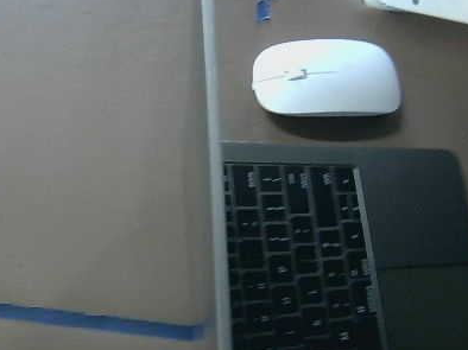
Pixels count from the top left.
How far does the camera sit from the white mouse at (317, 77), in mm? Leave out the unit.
388

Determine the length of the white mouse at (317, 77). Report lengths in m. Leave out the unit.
0.11

